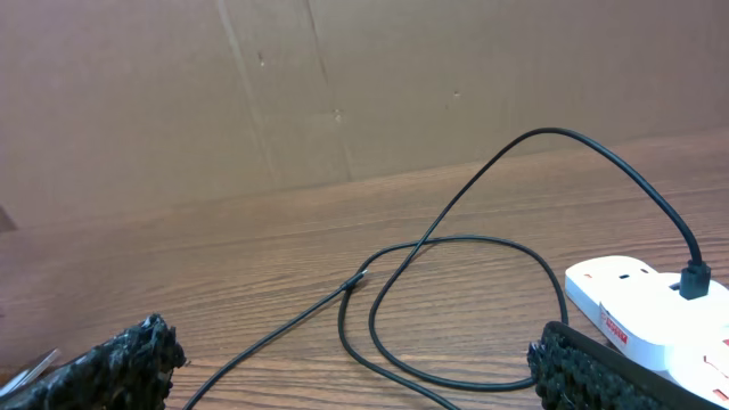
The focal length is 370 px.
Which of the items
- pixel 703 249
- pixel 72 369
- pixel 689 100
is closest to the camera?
pixel 72 369

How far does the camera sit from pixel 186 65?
61.3 cm

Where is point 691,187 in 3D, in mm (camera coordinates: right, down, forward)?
(369, -18, 408)

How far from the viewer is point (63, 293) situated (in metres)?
0.53

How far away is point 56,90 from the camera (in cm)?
67.6

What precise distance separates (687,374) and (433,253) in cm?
23.2

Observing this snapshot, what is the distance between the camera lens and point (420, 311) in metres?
0.34

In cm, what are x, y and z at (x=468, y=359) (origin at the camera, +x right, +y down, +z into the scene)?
(8.3, 12.0, 28.4)

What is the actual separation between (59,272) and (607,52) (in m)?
0.89

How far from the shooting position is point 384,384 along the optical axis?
28.2cm

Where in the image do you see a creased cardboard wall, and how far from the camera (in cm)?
[342, 81], 58.1 cm

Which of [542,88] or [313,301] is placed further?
[542,88]

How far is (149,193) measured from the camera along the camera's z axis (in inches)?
29.25

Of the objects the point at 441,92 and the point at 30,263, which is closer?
the point at 441,92

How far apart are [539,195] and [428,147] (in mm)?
196

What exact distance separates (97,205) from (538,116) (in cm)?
87.0

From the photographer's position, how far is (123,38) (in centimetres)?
61.0

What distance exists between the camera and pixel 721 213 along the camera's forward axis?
0.36 m
